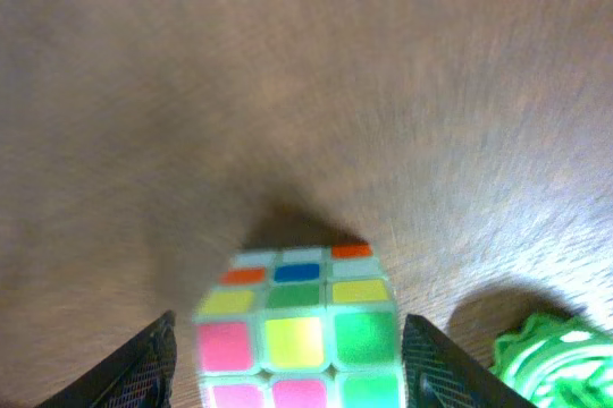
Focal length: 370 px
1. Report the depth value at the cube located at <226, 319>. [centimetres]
9.8
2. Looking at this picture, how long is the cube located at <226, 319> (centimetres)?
2.4
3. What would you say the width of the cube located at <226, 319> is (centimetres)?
1.7
